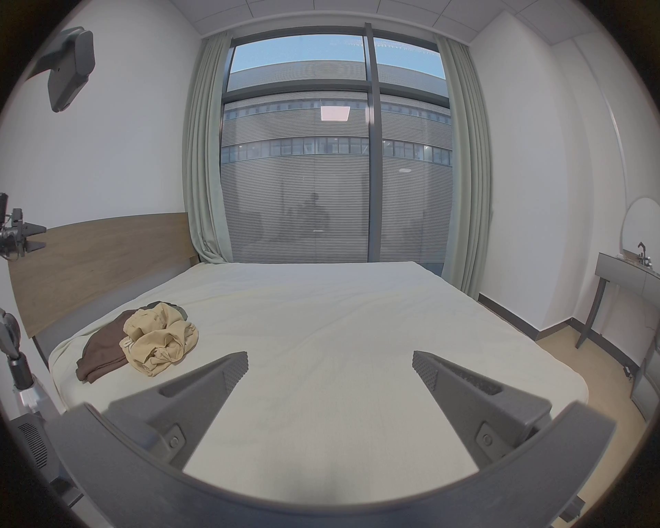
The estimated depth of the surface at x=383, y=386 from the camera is 369 millimeters.
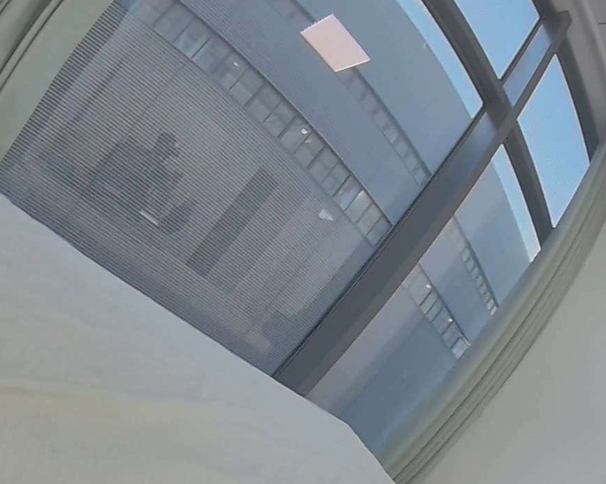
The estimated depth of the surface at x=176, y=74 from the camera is 1020 millimeters.
